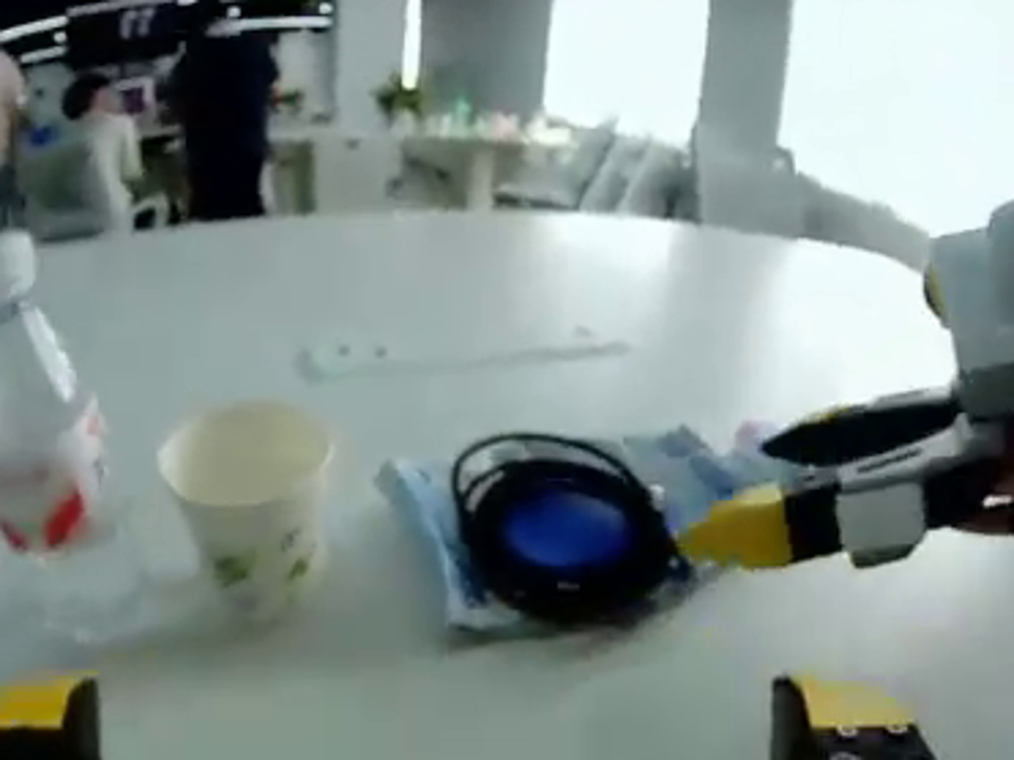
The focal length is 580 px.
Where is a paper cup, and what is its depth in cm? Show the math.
Pixel: (244, 468)
Edge pixels: (224, 408), (308, 586)
Apparent size = sqrt((308 - 224)^2 + (586 - 408)^2) = 197 px
Physical size: about 8.4 cm
Distance = focal length * physical size / apparent size = 580 * 8.4 / 197 = 24.7 cm
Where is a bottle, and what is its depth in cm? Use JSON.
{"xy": [31, 422], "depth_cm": 16.1}
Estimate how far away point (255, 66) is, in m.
1.998
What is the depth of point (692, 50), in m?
2.503
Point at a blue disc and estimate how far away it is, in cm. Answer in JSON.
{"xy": [564, 526], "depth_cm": 28.8}
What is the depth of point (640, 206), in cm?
218.0
